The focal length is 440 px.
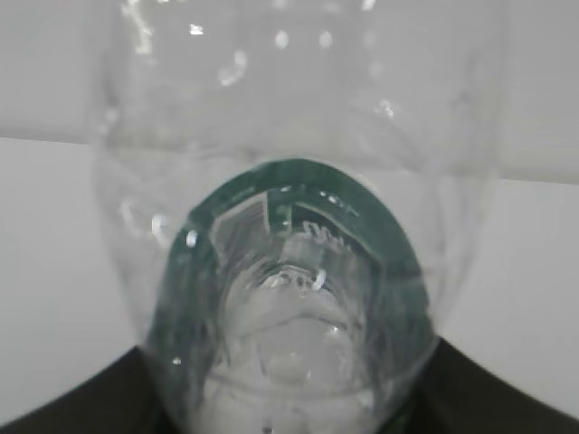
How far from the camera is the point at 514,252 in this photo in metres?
0.341

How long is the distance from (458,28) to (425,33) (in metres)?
0.026

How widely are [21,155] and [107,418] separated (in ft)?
1.598

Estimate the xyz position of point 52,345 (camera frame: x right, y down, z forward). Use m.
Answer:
(-0.149, 0.091, 0.280)

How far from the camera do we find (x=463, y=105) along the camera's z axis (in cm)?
40.1

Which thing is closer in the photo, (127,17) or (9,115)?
(127,17)

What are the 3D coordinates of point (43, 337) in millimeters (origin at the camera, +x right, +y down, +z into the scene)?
(-158, 87, 285)

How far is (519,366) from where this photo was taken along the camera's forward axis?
264 millimetres

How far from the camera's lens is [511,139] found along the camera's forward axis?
419 mm

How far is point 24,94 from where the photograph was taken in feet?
1.567

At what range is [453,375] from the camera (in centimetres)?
7.2

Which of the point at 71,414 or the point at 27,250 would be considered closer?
the point at 71,414

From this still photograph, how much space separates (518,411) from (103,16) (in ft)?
1.331

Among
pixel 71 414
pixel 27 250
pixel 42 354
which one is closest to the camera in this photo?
pixel 71 414

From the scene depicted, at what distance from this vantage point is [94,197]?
0.406m

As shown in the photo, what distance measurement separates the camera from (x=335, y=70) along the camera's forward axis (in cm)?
36.5

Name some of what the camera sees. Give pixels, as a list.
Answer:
- bottle [289, 227]

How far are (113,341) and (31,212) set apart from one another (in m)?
0.175
